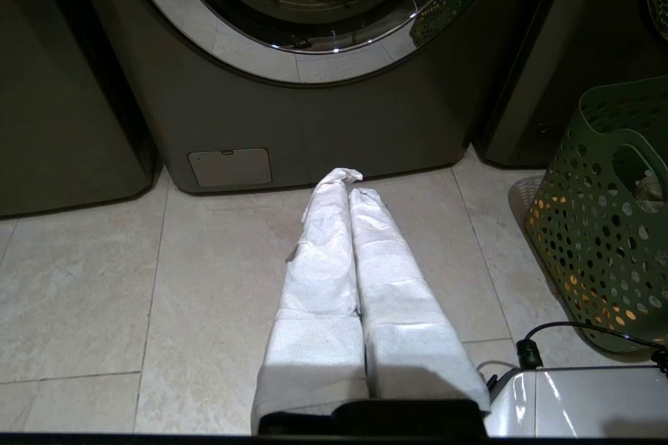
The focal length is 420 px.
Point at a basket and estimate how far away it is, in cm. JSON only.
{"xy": [637, 288], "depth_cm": 58.8}
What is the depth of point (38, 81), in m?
0.670
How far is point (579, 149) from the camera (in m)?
0.654
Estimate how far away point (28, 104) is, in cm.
70.3
